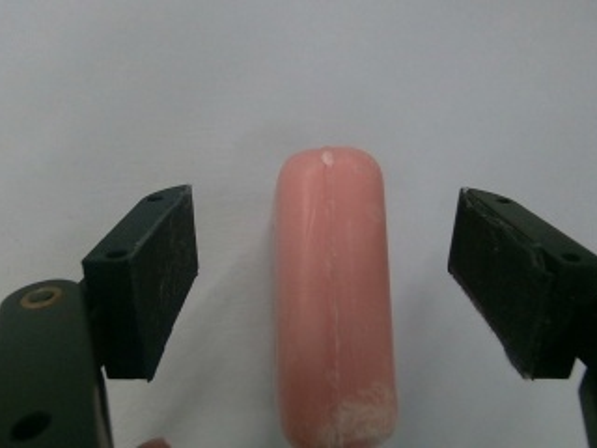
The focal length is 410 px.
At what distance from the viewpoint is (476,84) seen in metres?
0.177

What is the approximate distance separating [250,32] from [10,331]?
0.148m

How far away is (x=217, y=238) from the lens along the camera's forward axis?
153 millimetres

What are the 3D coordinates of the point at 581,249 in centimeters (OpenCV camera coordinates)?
(5.3, 0.5, 7.6)

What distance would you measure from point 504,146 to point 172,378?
162 mm

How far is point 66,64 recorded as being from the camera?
0.530 feet

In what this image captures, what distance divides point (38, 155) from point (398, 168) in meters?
0.142

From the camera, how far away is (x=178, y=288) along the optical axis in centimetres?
9.5

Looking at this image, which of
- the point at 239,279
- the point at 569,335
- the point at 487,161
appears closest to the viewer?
the point at 569,335

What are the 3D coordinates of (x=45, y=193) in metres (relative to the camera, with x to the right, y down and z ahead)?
(-0.095, -0.012, 0.151)

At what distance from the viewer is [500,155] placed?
172mm

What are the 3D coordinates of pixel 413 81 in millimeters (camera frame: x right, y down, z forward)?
(50, -62, 174)

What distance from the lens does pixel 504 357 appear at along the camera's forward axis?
15.5 centimetres

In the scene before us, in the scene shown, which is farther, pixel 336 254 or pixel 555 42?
pixel 555 42

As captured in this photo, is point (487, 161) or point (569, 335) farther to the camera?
point (487, 161)

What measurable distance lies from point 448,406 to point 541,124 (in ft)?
0.414

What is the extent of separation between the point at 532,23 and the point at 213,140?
15.7 cm

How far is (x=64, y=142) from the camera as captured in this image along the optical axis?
0.509 feet

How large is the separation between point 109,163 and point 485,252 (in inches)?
5.33

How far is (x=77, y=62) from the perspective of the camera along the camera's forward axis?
162mm

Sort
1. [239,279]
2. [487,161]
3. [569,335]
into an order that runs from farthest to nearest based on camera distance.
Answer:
1. [487,161]
2. [239,279]
3. [569,335]

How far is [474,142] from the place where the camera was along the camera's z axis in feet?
0.565
